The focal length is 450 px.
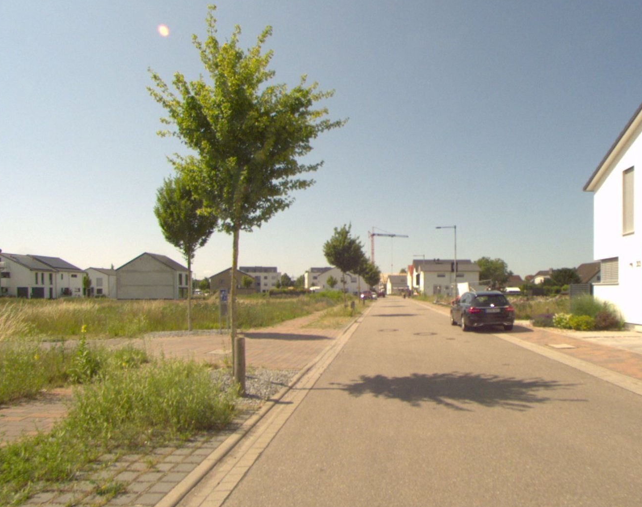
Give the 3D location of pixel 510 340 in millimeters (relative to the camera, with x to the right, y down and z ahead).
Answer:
(6010, 2720, 13162)

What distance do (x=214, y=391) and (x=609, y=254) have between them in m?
15.8

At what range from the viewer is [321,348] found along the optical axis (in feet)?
43.5

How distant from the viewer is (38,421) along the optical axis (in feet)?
20.0

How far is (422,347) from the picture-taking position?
12.7m

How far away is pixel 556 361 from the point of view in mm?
9166

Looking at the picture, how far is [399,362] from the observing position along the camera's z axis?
1017cm

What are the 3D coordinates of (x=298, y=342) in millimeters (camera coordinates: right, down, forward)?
(-579, 2891, 14412)

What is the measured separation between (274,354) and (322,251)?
17.8m

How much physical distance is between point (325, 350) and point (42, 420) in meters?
7.68

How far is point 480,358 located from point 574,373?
2571 mm

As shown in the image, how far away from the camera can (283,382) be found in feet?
27.2

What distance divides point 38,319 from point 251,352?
10323 mm

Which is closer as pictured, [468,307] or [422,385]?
[422,385]

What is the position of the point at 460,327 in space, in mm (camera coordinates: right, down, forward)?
(6015, 3145, 18105)

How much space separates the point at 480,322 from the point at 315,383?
8.43m

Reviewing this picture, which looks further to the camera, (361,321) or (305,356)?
(361,321)

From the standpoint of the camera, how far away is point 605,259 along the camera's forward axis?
15.9 meters

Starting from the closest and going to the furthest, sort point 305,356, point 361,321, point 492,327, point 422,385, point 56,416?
point 56,416 < point 422,385 < point 305,356 < point 492,327 < point 361,321

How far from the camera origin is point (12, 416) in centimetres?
620

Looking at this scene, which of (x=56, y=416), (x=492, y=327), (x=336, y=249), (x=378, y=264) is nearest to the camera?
(x=56, y=416)

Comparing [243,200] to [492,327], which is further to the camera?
[492,327]

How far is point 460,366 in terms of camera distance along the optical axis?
911cm
